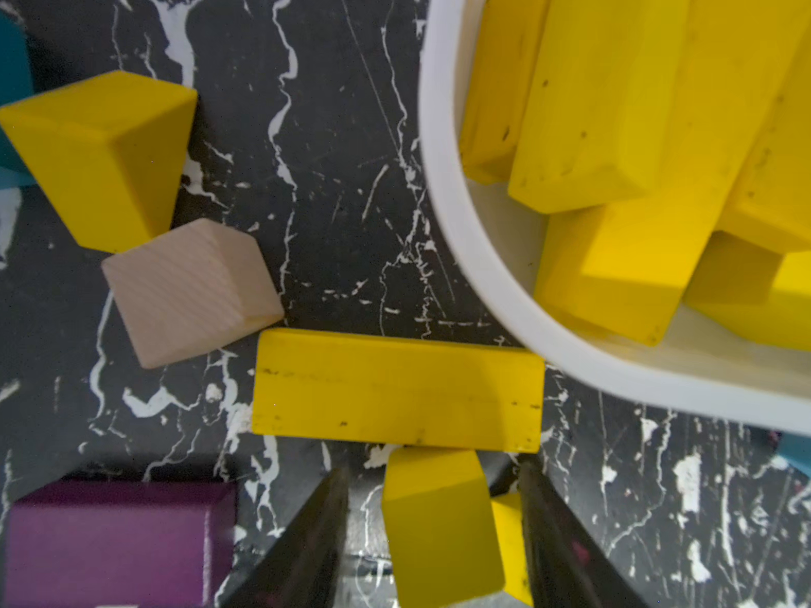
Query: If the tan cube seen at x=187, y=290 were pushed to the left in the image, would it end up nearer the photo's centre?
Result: no
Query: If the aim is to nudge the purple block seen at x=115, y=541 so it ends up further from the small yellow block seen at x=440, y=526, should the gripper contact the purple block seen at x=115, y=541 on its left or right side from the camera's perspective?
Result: right
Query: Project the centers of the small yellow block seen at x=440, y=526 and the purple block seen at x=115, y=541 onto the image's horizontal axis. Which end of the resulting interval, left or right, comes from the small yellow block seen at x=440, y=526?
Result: right
